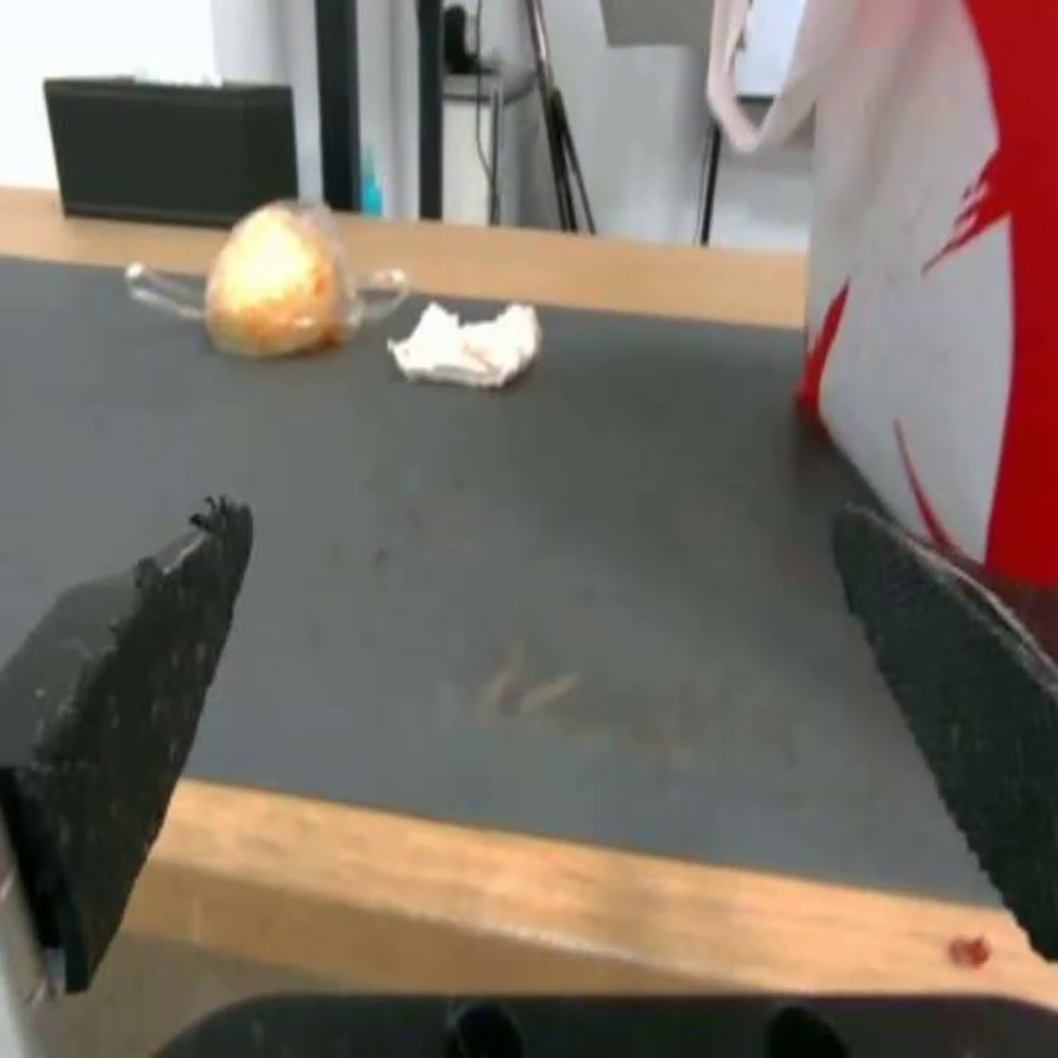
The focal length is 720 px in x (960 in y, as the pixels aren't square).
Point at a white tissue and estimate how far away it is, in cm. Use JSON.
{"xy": [484, 354], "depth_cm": 40.0}
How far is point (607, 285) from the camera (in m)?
0.599
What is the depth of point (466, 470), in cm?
33.4
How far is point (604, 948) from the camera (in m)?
0.167
